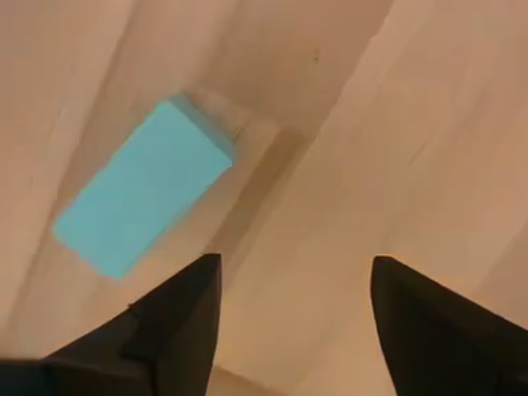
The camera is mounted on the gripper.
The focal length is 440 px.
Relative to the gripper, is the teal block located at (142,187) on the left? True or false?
True.
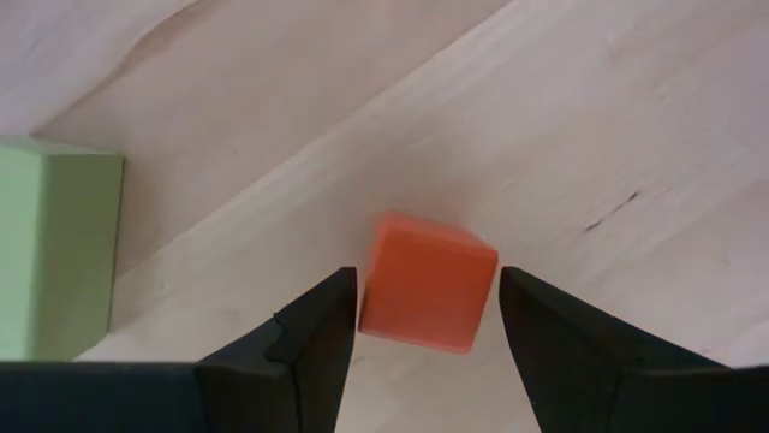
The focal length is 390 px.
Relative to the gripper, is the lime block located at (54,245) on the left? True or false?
True.
